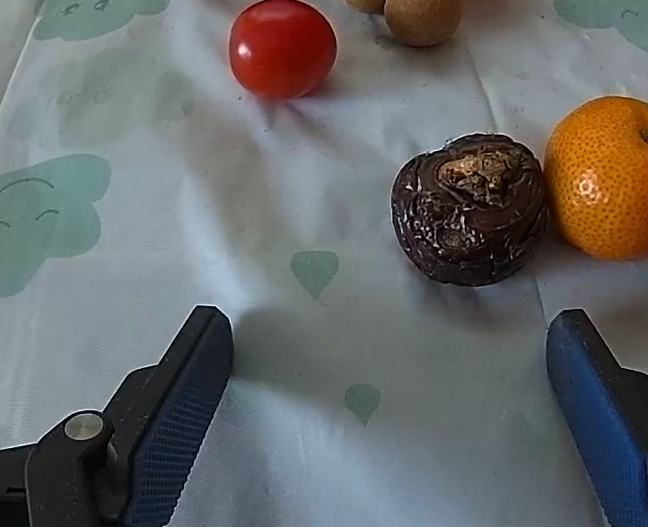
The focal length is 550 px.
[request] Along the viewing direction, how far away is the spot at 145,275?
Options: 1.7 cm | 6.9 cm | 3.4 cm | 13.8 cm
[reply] 13.8 cm
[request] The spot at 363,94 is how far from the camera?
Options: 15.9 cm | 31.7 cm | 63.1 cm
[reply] 15.9 cm
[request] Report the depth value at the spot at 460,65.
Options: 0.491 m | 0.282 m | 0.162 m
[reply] 0.162 m
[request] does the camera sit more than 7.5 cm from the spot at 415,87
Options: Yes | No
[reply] Yes
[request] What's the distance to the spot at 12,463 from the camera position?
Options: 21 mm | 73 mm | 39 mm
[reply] 73 mm
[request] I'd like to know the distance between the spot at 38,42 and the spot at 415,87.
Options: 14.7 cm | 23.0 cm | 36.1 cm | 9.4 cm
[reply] 14.7 cm
